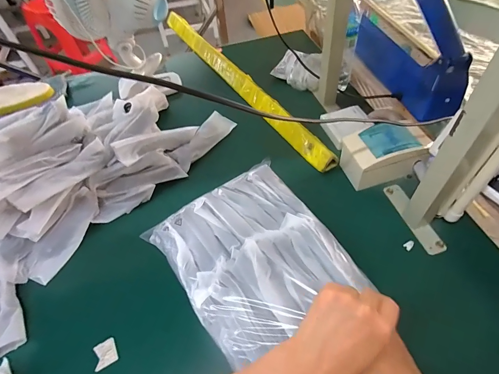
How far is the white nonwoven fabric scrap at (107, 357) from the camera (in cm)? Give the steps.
Opposite edges: (112, 337), (95, 372)
Physical span: about 4.9 cm
Span in the image = sqrt((112 - 95)^2 + (372 - 337)^2) = 39 px
Focal length: about 300 px
Depth = focal length * physical span / span in the image = 300 * 4.9 / 39 = 37.7 cm
